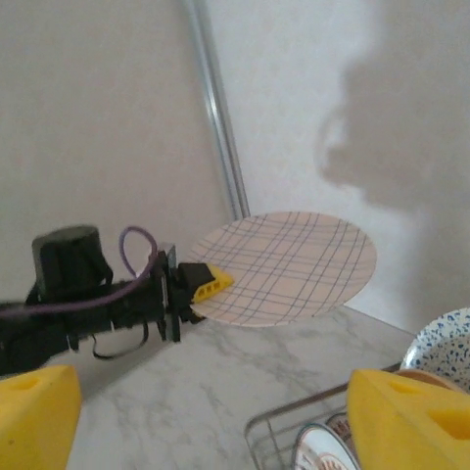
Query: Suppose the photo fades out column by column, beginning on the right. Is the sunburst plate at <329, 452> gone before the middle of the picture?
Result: yes
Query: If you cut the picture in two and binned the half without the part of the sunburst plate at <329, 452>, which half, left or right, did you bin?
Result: left
